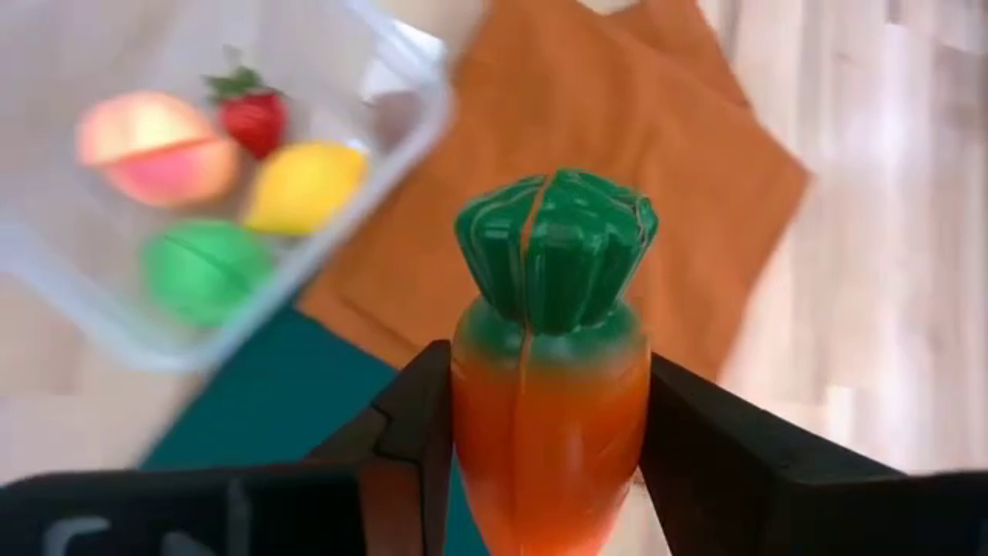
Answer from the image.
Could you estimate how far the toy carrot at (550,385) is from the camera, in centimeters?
The depth is 8.1 centimeters.
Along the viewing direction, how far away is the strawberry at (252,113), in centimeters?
The depth is 23.4 centimeters.
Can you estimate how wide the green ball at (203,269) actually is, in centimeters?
Just about 4.2 centimeters.
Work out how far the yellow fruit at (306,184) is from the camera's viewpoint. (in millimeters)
The depth is 226 millimeters.
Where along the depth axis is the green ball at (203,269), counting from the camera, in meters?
About 0.205 meters.
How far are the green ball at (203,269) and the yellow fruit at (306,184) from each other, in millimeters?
It comes to 56 millimeters.
